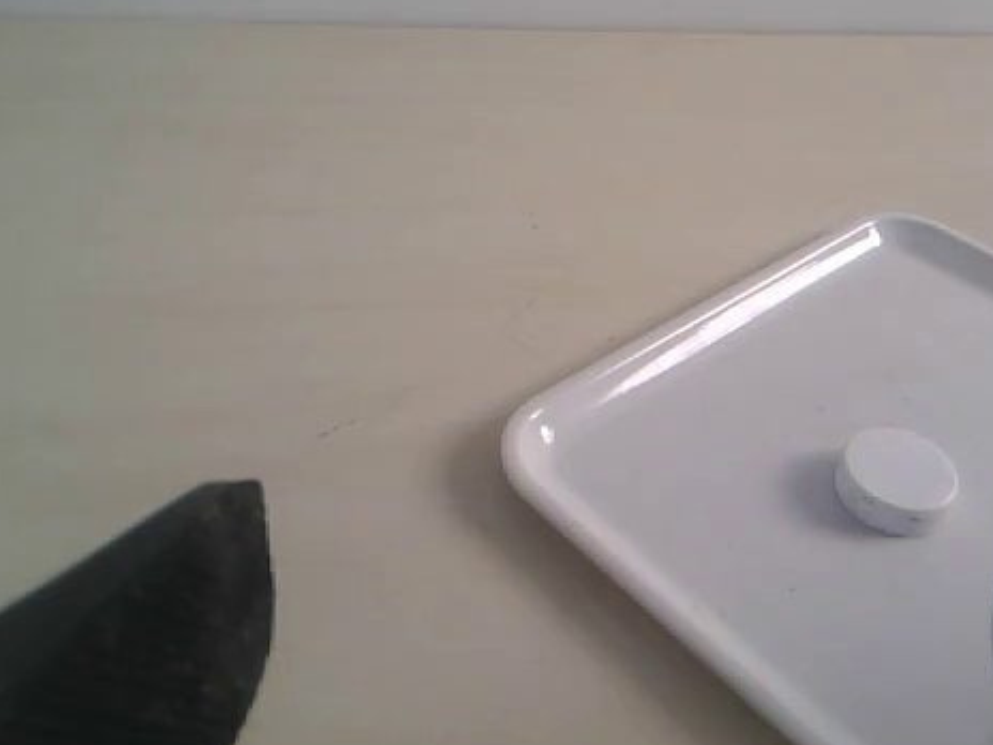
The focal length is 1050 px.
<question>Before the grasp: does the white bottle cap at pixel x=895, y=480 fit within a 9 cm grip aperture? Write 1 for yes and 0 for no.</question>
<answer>1</answer>
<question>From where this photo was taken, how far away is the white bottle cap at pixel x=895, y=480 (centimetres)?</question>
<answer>35.7</answer>
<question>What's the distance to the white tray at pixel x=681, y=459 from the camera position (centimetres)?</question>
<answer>37.5</answer>
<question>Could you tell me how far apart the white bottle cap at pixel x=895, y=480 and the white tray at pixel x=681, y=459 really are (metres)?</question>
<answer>0.074</answer>
